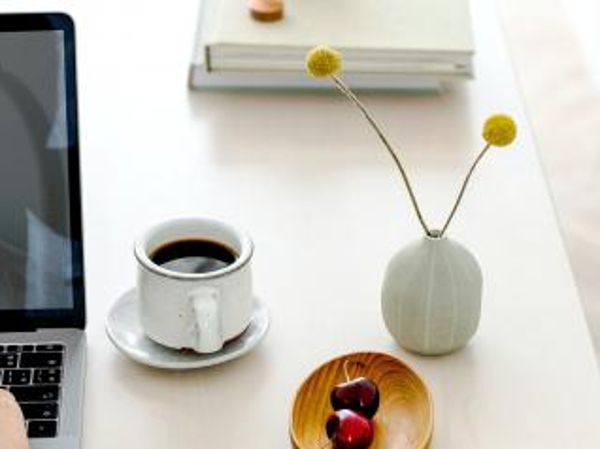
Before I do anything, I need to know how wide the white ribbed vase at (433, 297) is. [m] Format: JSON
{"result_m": 0.07}
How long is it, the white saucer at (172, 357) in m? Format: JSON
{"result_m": 0.12}
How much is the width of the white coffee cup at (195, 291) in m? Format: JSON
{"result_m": 0.09}
